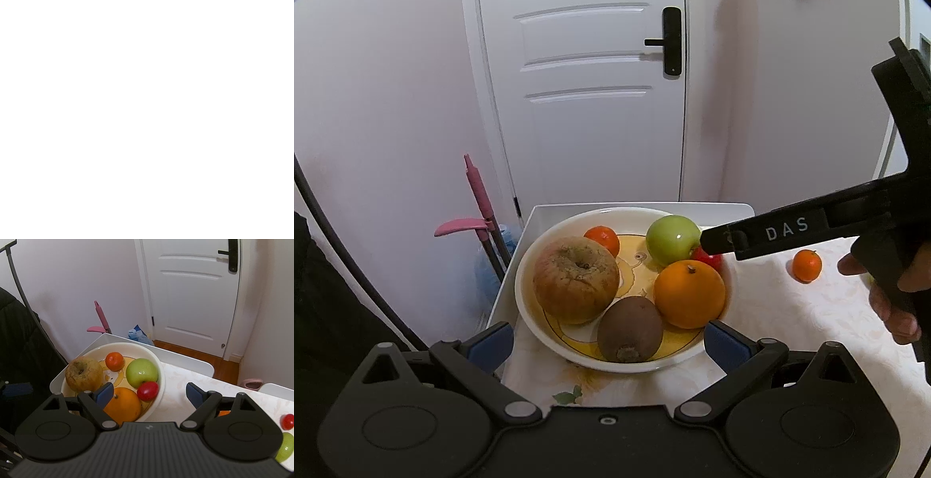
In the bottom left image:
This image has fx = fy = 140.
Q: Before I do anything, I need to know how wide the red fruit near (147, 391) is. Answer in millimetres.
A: 33 millimetres.
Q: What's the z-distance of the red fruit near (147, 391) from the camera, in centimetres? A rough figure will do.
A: 20 centimetres.
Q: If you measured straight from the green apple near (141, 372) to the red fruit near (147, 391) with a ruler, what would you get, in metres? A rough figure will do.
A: 0.03 metres.
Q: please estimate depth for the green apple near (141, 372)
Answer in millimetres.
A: 216 millimetres.
